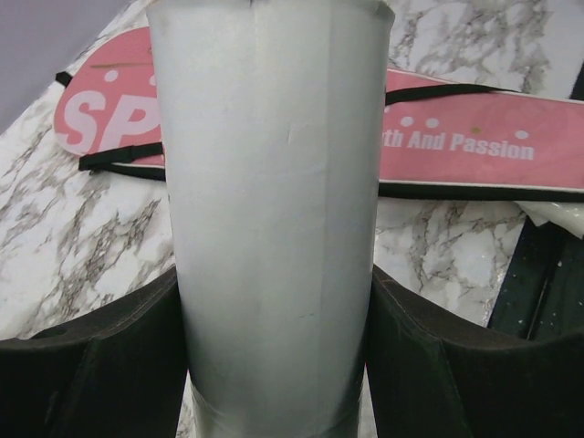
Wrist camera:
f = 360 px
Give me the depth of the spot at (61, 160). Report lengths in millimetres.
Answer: 499 millimetres.
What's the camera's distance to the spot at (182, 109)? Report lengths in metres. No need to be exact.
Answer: 0.08 metres.
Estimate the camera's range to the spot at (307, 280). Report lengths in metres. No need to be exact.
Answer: 0.09 metres.
